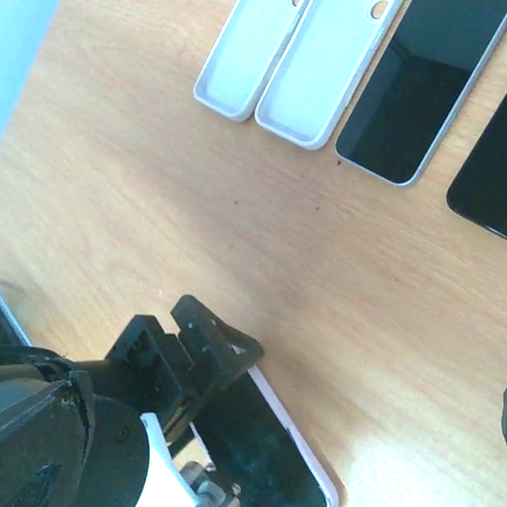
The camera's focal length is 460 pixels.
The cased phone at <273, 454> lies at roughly 31.7 cm from the camera.
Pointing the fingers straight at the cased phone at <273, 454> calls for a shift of 1.6 cm left and 19.9 cm down.
